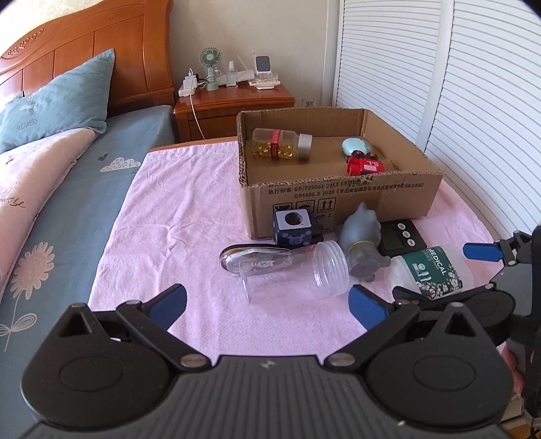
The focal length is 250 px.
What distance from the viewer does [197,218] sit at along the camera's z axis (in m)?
0.314

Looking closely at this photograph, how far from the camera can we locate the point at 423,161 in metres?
0.287

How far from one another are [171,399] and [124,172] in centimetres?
65.7

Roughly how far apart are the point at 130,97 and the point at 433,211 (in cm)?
117.1

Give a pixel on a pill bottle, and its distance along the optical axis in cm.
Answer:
(281, 144), 36.2 cm

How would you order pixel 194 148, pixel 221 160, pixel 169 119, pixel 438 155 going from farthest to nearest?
pixel 169 119 > pixel 438 155 > pixel 194 148 > pixel 221 160

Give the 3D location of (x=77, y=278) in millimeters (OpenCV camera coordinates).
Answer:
(-325, 89, 337)

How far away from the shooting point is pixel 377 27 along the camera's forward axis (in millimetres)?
682

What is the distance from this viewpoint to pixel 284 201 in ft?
0.824

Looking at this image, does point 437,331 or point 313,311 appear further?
point 313,311

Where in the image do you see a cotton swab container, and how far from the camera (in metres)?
(431, 272), 0.199 metres

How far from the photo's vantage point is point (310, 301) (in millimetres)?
232

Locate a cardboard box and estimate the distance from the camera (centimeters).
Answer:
(342, 199), 25.9 centimeters

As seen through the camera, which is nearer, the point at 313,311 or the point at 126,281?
the point at 313,311

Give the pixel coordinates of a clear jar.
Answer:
[298, 274]

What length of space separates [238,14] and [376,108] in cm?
80.2

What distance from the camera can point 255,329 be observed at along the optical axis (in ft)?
0.702

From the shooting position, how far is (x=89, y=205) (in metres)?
0.474

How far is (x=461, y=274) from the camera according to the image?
0.193 m

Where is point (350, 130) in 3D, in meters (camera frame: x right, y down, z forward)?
(0.167, -0.193, 0.455)

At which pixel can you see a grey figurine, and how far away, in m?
(360, 243), 0.232 m

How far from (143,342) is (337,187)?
22.4 centimetres

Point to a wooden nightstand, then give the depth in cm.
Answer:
[233,105], 86.4 cm
